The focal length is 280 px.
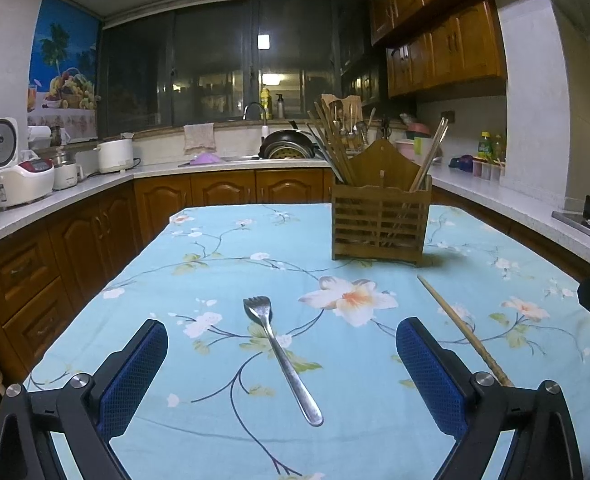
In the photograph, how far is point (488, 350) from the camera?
0.217 metres

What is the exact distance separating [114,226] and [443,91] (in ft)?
6.564

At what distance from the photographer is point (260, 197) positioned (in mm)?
1464

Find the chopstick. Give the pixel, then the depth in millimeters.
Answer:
(462,329), 256 millimeters

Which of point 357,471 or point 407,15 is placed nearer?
point 357,471

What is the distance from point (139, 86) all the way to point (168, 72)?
27.6 cm

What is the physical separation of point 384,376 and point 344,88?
2159mm

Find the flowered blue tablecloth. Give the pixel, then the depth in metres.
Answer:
(233, 429), 0.162 metres

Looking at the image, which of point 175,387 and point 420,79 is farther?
point 420,79

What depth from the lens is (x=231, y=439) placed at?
154 mm

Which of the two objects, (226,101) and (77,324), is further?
(226,101)

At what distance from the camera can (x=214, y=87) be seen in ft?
6.081

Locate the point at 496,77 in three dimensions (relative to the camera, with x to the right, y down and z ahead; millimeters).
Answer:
(848, -669, 781)

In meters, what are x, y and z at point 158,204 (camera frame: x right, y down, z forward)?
(-0.765, -0.200, 1.429)

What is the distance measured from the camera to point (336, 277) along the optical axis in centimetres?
37.8

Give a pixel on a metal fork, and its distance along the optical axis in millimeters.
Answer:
(281, 357), 237 millimeters

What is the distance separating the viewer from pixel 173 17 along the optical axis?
1583 mm

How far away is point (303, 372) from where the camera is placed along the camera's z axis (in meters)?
0.220

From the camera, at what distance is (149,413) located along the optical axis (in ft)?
0.534

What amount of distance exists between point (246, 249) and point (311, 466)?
0.370 meters
